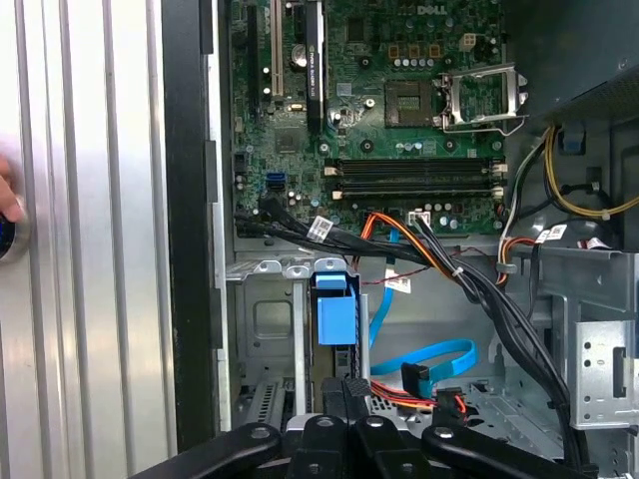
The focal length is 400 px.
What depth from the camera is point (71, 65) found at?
1.203 ft

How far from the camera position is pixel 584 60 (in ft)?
0.857

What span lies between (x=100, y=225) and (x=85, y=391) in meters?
0.161

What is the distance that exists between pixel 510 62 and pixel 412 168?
0.426ft

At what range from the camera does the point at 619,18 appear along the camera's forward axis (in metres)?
0.233

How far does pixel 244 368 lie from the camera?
372mm

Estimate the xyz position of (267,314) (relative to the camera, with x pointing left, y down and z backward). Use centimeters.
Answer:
(4.7, 6.6, -37.2)

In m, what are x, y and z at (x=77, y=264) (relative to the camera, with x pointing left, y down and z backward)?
(0.227, 0.020, -0.372)

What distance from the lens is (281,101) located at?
351 millimetres

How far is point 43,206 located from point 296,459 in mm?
387

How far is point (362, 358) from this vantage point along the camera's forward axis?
0.228 metres

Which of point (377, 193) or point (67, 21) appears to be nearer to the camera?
point (377, 193)

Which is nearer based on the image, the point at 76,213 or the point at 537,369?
the point at 537,369

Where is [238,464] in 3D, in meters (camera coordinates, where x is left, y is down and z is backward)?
(0.019, 0.054, -0.096)

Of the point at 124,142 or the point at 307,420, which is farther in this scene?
the point at 124,142

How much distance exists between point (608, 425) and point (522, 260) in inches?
5.54

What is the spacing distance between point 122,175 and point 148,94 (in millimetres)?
80

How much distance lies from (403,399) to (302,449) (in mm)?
195

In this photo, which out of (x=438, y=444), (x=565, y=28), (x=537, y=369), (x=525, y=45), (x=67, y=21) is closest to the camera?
(x=438, y=444)

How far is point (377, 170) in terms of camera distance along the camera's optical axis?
0.348m

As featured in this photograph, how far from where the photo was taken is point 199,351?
200mm

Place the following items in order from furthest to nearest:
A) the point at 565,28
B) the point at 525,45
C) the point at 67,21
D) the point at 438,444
the point at 67,21 → the point at 525,45 → the point at 565,28 → the point at 438,444

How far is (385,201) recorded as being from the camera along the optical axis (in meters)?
0.352
